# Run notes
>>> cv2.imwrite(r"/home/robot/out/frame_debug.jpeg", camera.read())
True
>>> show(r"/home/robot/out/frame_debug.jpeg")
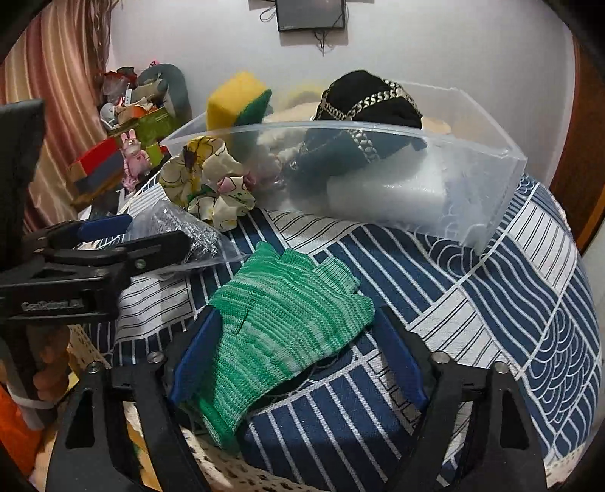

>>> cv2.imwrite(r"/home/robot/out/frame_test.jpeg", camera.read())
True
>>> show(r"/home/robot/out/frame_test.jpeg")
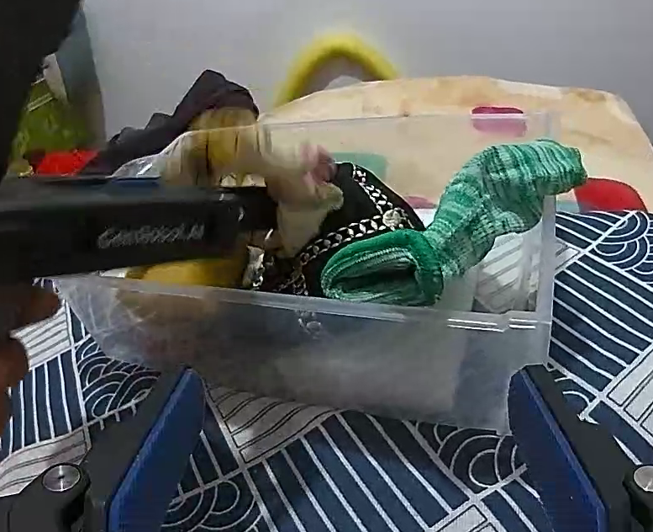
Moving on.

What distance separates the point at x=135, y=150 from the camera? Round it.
The point at x=135, y=150 sits about 37 inches away.
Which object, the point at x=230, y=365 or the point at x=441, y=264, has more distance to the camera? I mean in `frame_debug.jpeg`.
That's the point at x=441, y=264.
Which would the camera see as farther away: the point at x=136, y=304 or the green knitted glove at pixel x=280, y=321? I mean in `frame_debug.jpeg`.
The point at x=136, y=304.
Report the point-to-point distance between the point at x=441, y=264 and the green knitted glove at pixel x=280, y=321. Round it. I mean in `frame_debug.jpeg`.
Roughly 4 inches in a straight line.
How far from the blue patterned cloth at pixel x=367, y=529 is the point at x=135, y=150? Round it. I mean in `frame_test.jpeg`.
~36 inches
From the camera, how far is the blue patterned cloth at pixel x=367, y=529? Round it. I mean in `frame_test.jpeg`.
Close to 7 inches.
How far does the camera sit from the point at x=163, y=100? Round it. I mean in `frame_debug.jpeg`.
48 inches or so.
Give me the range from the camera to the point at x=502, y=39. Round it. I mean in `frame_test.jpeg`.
Close to 56 inches.
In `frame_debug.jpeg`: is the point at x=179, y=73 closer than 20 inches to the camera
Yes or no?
No
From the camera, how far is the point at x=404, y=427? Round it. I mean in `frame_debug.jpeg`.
3 inches, roughly.
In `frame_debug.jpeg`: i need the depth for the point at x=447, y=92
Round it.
Roughly 6 inches from the viewpoint.
